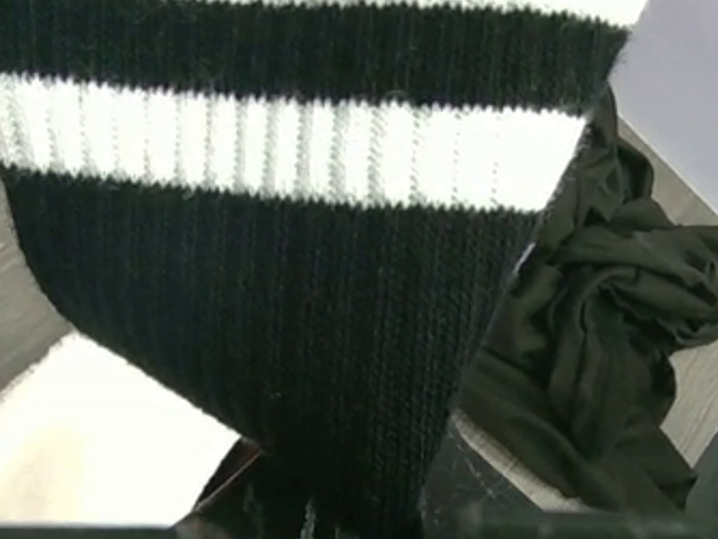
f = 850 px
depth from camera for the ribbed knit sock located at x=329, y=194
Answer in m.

0.078 m

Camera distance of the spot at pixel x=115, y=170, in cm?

8.1 cm

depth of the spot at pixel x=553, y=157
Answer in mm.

78 mm

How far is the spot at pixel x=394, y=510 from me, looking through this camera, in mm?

85 mm

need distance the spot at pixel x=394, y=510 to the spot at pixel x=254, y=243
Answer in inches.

1.2 in

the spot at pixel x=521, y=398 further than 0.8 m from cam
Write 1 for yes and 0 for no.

0

